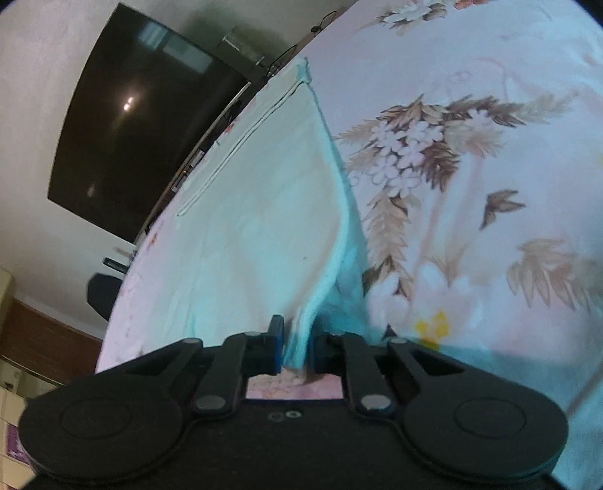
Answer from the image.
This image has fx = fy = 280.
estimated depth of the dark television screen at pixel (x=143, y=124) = 99 centimetres
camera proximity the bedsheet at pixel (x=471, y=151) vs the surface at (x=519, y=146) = the surface at (x=519, y=146)
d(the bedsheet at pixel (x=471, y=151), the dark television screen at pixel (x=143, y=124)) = 126 centimetres
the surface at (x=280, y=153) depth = 29 centimetres
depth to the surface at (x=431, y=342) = 10 centimetres
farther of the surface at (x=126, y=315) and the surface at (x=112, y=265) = the surface at (x=112, y=265)
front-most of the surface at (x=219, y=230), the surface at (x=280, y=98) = the surface at (x=219, y=230)
